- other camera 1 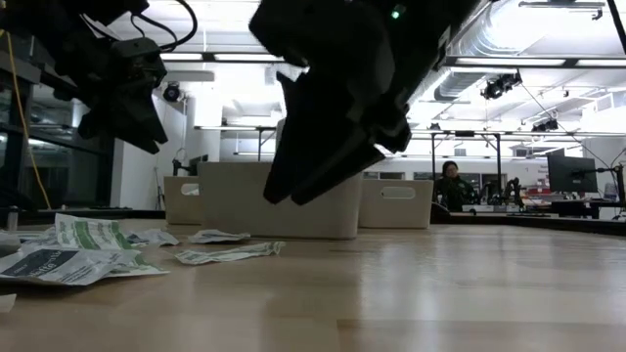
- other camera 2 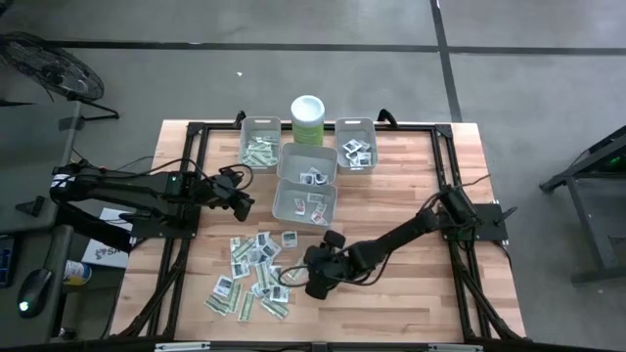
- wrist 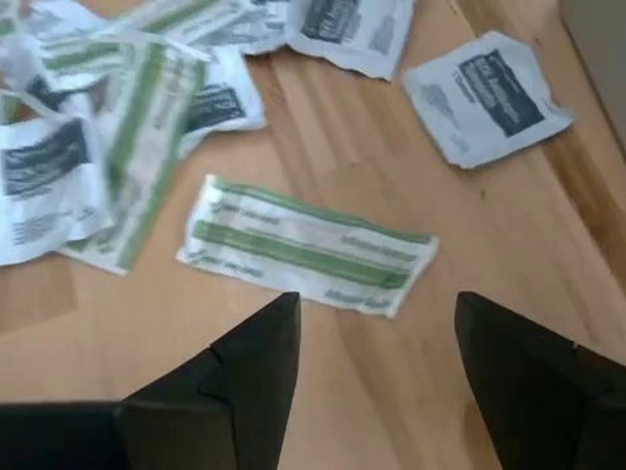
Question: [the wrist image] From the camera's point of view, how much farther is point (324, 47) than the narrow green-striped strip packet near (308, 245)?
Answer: With the narrow green-striped strip packet near (308, 245) set to zero depth, point (324, 47) sits at 2.5 centimeters.

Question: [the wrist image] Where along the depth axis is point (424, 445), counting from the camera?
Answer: Point (424, 445) is at a depth of 13.0 centimeters.

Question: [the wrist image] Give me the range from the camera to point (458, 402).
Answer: The distance from the camera to point (458, 402) is 13.3 centimeters.

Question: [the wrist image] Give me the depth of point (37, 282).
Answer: The camera sees point (37, 282) at a depth of 15.5 centimeters.

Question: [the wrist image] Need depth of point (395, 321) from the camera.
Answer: From the lens, point (395, 321) is about 14.3 centimeters away.

